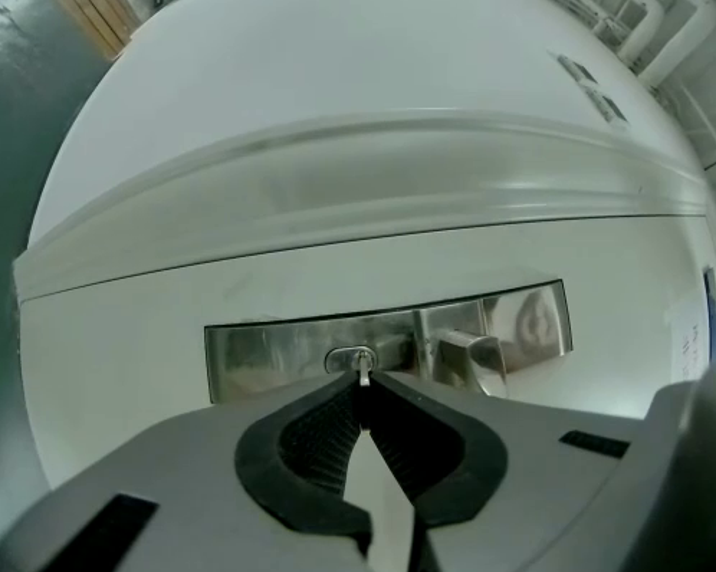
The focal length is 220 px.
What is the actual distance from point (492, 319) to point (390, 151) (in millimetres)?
159

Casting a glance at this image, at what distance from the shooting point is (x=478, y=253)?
16.5 cm

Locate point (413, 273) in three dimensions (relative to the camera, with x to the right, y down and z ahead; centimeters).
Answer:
(4.3, -0.9, 16.5)

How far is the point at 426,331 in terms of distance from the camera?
15.4 centimetres

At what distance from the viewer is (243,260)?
17.2cm

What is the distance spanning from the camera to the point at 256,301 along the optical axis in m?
0.168

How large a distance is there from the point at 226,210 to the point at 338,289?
0.400ft

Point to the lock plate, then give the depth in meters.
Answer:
(262, 349), 0.160 meters

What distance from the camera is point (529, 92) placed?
182mm

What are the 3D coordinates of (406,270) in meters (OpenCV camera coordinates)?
(0.037, -0.012, 0.165)

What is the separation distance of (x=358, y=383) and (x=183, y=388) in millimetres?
182

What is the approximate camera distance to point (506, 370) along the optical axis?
0.151 m

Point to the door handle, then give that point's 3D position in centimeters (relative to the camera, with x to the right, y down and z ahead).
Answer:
(478,349), at (6.2, 3.4, 10.4)

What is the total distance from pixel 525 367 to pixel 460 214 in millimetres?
141

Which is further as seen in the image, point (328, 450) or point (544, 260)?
point (544, 260)

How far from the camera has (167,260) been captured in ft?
0.578

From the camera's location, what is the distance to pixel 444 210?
16.7 cm

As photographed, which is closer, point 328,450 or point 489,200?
point 328,450

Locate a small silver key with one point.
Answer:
[361,364]

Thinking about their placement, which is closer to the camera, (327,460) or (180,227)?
(327,460)
